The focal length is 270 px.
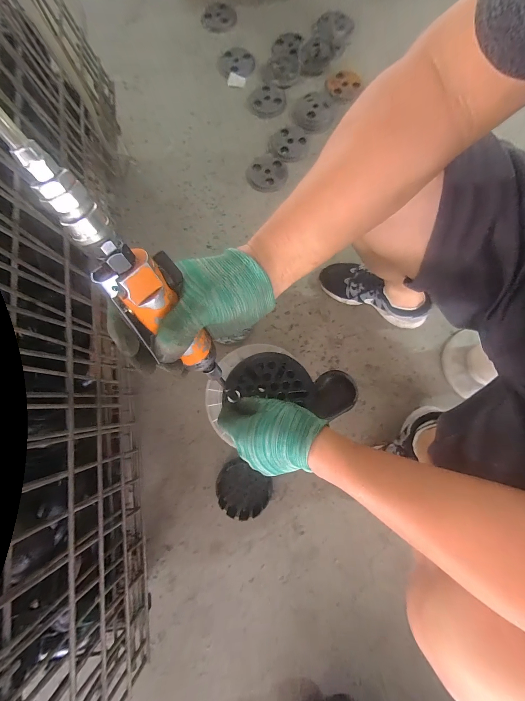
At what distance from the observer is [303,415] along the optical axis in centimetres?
31.0

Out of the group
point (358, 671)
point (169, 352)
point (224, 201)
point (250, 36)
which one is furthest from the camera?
point (250, 36)

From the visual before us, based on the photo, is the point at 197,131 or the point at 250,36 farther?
the point at 250,36

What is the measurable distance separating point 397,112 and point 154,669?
1.031 m

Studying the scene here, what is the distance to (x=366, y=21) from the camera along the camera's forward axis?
884 millimetres

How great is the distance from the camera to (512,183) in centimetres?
29.3

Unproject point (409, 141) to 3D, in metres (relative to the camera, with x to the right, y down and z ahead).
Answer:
(0.124, -0.176, 0.225)

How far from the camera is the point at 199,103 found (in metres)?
0.871

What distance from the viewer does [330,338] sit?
2.377 ft

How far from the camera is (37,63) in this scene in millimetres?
456

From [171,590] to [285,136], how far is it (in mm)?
1276

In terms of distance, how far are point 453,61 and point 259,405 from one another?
36.2 centimetres

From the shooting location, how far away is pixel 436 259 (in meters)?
0.355

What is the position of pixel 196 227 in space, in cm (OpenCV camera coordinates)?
(-19.7, -36.9, 80.0)

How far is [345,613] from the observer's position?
59.0cm

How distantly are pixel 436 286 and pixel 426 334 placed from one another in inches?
14.74

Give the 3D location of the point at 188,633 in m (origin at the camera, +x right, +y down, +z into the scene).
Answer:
(-0.164, 0.633, 0.593)

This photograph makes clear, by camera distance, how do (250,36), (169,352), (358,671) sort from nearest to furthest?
(169,352), (358,671), (250,36)

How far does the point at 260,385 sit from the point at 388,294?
1.320ft

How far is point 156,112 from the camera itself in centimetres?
88.4

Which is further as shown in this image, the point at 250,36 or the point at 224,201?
the point at 250,36

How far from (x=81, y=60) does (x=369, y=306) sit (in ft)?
2.782

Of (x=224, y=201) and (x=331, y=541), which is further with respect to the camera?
(x=224, y=201)
